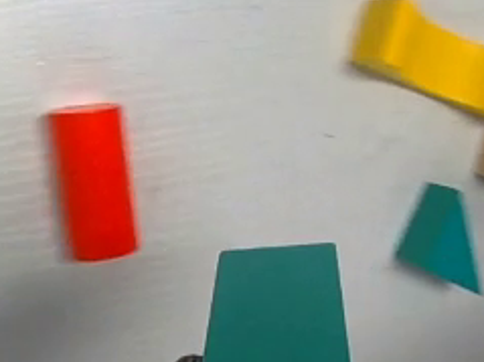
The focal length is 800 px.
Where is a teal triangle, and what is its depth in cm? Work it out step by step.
Position in the image: (442, 237)
Edge pixels: (435, 280), (464, 201)
Size in pixels = √((464 − 435)² + (280 − 201)²) = 84 px
Real size ≈ 3.5 cm
Depth = focal length × real size / size in pixels = 800 × 3.5 / 84 = 33.3 cm
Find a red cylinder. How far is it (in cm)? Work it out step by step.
Position in the image: (94, 181)
Edge pixels: (81, 104), (102, 261)
Size in pixels = √((102 − 81)² + (261 − 104)²) = 158 px
Real size ≈ 5.2 cm
Depth = focal length × real size / size in pixels = 800 × 5.2 / 158 = 26.3 cm
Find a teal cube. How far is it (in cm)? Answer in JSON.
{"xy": [276, 328], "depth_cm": 14.1}
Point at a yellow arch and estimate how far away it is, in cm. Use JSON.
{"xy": [446, 59], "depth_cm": 31.7}
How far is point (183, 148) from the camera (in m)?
0.29
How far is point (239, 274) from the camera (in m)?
0.16
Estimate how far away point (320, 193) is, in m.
0.32
